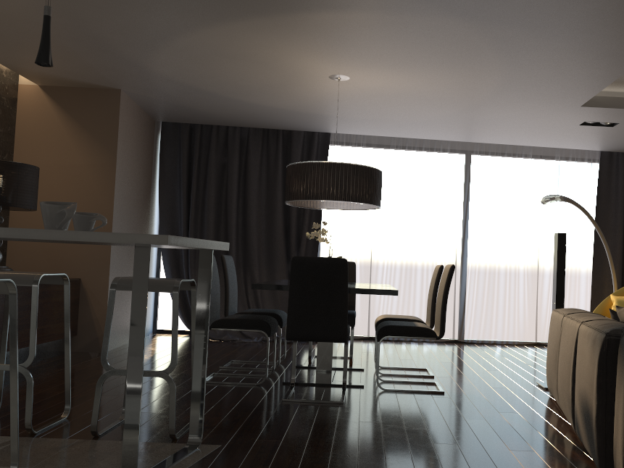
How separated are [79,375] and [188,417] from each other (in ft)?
5.29

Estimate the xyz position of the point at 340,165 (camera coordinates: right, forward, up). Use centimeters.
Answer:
(22, 497, 53)

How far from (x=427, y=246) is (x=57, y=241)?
5779mm

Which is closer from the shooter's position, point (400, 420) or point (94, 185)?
point (400, 420)

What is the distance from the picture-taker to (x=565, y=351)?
3738mm

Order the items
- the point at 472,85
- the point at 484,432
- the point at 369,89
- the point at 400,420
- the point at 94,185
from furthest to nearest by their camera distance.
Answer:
the point at 94,185 > the point at 369,89 > the point at 472,85 > the point at 400,420 > the point at 484,432

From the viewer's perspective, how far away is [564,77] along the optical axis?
4938mm

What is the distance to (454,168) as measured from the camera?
26.5ft

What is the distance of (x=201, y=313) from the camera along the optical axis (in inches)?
126

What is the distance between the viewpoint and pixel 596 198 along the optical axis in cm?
811

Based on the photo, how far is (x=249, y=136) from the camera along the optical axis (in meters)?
7.87

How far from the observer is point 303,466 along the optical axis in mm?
2883

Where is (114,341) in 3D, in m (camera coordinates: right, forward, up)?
(-1.92, 6.47, -1.06)

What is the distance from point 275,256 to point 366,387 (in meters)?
3.27

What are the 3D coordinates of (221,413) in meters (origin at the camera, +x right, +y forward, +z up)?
(-0.54, 3.87, -1.07)

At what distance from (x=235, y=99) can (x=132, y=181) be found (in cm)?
142

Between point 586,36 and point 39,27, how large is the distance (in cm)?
379

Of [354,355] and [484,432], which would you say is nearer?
[484,432]

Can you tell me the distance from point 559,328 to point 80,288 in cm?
435

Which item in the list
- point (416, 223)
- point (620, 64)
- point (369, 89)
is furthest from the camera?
point (416, 223)

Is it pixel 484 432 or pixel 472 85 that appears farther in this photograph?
pixel 472 85

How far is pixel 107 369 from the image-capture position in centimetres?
329

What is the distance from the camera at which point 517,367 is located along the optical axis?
6061 mm
